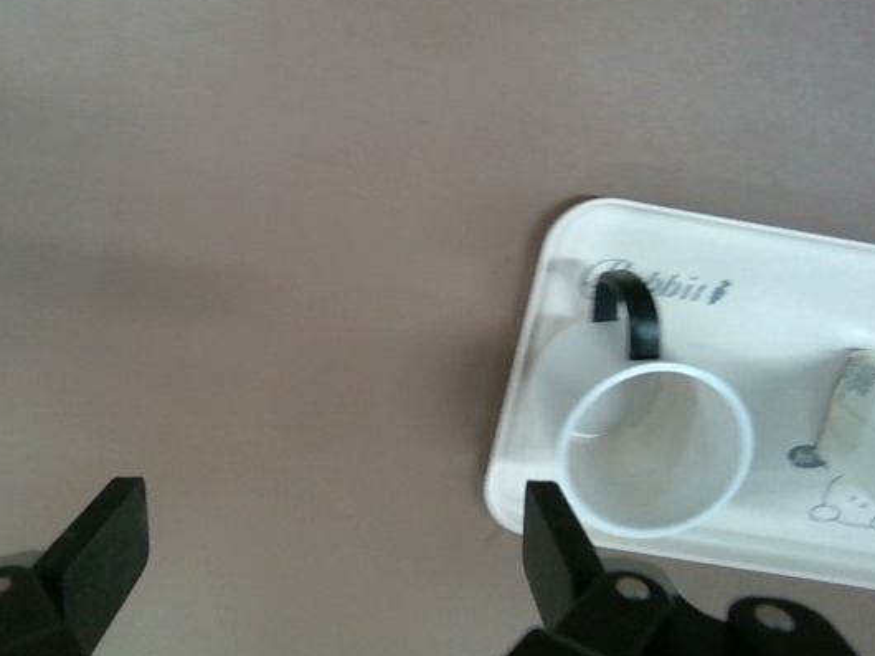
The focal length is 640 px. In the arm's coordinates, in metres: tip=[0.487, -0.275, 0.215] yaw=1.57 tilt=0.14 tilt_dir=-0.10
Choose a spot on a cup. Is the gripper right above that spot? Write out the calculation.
Cup: at (651, 432)
Spot straight below the gripper: (362, 293)
Gap right in the image ≈ 0.170 m
Gap up in the image ≈ -0.085 m
Image right, in the arm's axes = (cos(yaw), sin(yaw)) = (cos(1.57), sin(1.57)) = (0.001, 1.000)
Image up, in the arm's axes = (-sin(yaw), cos(yaw)) = (-1.000, 0.001)
Move = gap right · image right + gap up · image up = 0.170 · (0.001, 1.000) + (-0.085) · (-1.000, 0.001) = (0.085, 0.170) m
Goal = tip + move = (0.487, -0.275) + (0.085, 0.170) = (0.572, -0.105) m
Length of the move = √(0.085² + 0.170²) = 0.190 m
Lined up (within 0.02 m)? 0.190 ≥ 0.02, so no
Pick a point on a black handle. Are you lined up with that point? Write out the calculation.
Black handle: at (621, 283)
Spot straight below the gripper: (362, 293)
Gap right in the image ≈ 0.131 m
Gap up in the image ≈ 0.017 m
Image right, in the arm's axes = (cos(yaw), sin(yaw)) = (cos(1.57), sin(1.57)) = (0.001, 1.000)
Image up, in the arm's axes = (-sin(yaw), cos(yaw)) = (-1.000, 0.001)
Move = gap right · image right + gap up · image up = 0.131 · (0.001, 1.000) + 0.017 · (-1.000, 0.001) = (-0.017, 0.131) m
Goal = tip + move = (0.487, -0.275) + (-0.017, 0.131) = (0.470, -0.144) m
Length of the move = √((-0.017)² + 0.131²) = 0.132 m
Lined up (within 0.02 m)? 0.132 ≥ 0.02, so no
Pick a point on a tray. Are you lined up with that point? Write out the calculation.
Tray: at (768, 306)
Spot straight below the gripper: (362, 293)
Gap right in the image ≈ 0.239 m
Gap up in the image ≈ -0.013 m
Image right, in the arm's axes = (cos(yaw), sin(yaw)) = (cos(1.57), sin(1.57)) = (0.001, 1.000)
Image up, in the arm's axes = (-sin(yaw), cos(yaw)) = (-1.000, 0.001)
Move = gap right · image right + gap up · image up = 0.239 · (0.001, 1.000) + (-0.013) · (-1.000, 0.001) = (0.013, 0.239) m
Goal = tip + move = (0.487, -0.275) + (0.013, 0.239) = (0.500, -0.036) m
Length of the move = √(0.013² + 0.239²) = 0.239 m
Lined up (within 0.02 m)? 0.239 ≥ 0.02, so no
